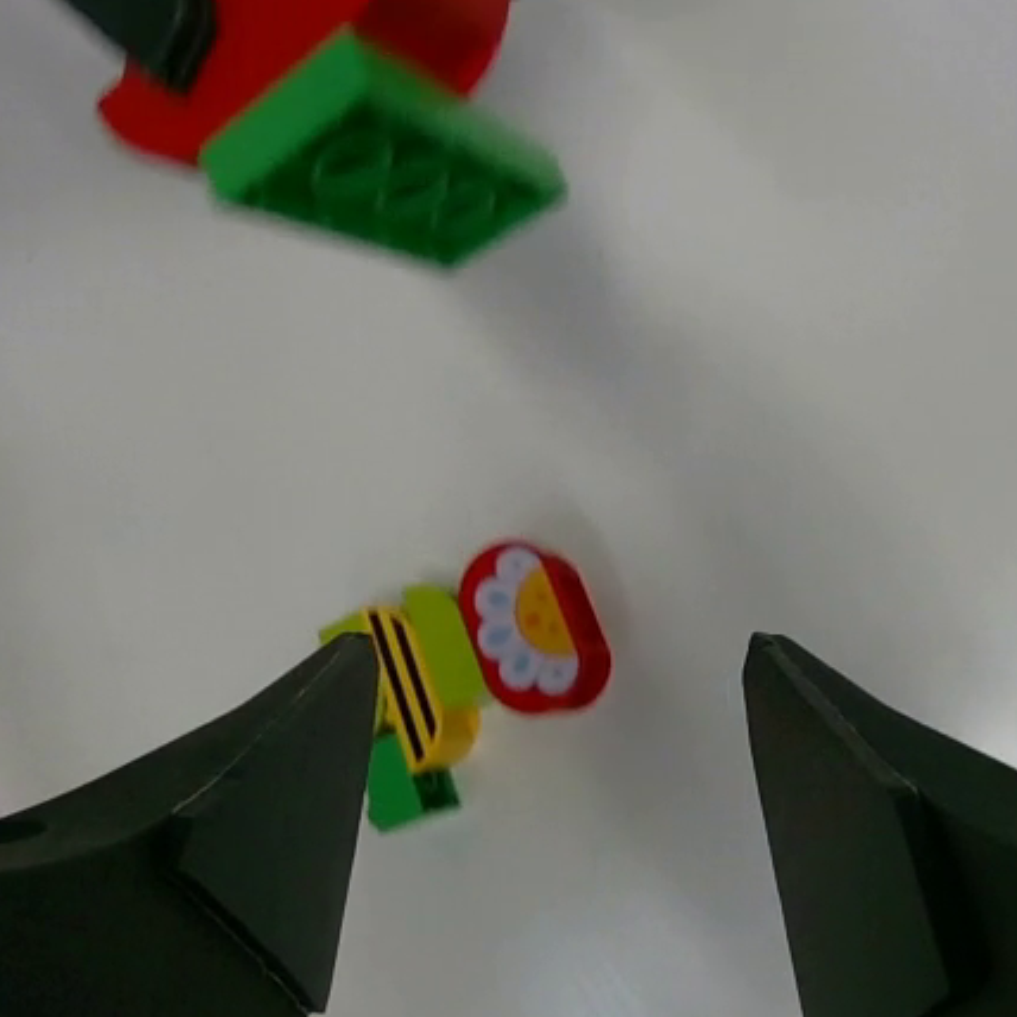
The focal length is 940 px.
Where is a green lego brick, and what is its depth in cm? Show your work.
Location: (355, 148)
Edge pixels: (344, 234), (436, 84)
Size in the image = √((436 − 344)² + (234 − 84)²) = 176 px
Real size ≈ 2.8 cm
Depth = focal length × real size ÷ size in the image = 940 × 2.8 ÷ 176 = 15.0 cm
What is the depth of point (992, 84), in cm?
34.2
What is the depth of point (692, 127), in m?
0.378
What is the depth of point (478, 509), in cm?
37.7
